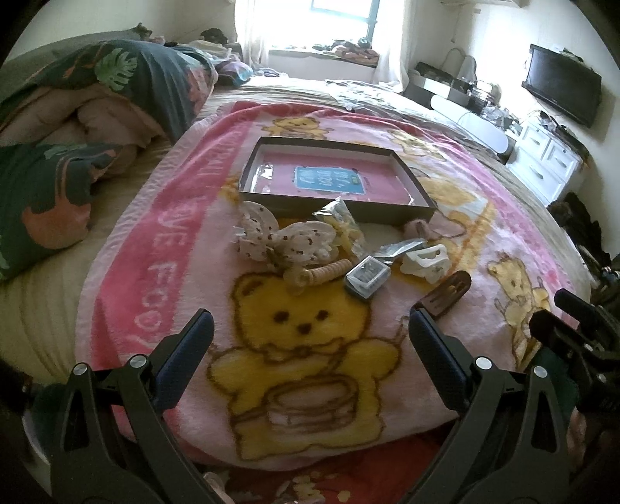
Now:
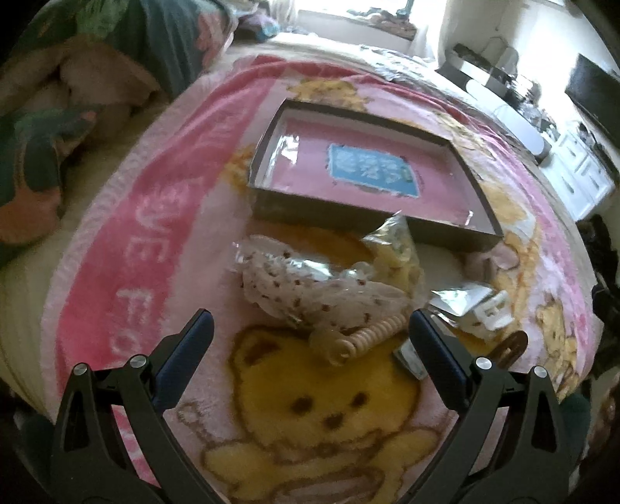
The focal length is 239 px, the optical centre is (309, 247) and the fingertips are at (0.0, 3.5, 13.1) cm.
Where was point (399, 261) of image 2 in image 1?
[340, 225]
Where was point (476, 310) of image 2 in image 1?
[409, 254]
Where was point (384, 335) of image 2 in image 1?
[334, 272]
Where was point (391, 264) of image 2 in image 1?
[334, 227]
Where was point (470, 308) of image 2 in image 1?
[402, 251]
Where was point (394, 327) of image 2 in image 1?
[342, 267]
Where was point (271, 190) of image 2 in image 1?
[254, 194]
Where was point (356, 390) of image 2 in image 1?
[320, 308]
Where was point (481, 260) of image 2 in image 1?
[413, 224]
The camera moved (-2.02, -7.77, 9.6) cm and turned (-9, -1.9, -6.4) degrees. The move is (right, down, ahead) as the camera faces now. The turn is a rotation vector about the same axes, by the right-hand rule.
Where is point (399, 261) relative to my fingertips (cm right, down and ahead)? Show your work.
In image 1: (340, 225)
Lens distortion: small
With the camera's turn undone = (340, 225) rotated by (9, 1.9, 6.4) degrees = (353, 190)
Disparity in y = 190 - 261 = -71 px
Pixels from centre = 190 - 247 = -57 px
Depth = (focal length * move down - pixels from centre * move ahead) / disparity = (239 * (-7.77) - (-57) * 9.6) / (-71) = (-1857.03 - (-547.2)) / (-71) = -1309.83 / (-71) = 18.4 cm
Right of the camera ~ 7.3 cm
Down from the camera ~ 1.1 cm
Offset = (right, down, depth) - fingertips = (7.3, 1.1, 18.4) - (0.0, 3.5, 13.1) = (7.3, -2.4, 5.3) cm
Between the fingers? no
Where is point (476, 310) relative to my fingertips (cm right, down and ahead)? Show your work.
In image 1: (409, 254)
Lens distortion: too large to triangulate
Depth ~ 17.3 cm
Right of the camera ~ 15.1 cm
Down from the camera ~ 5.7 cm
Offset = (right, down, depth) - fingertips = (15.1, 5.7, 17.3) - (0.0, 3.5, 13.1) = (15.1, 2.2, 4.2) cm
Between the fingers? no
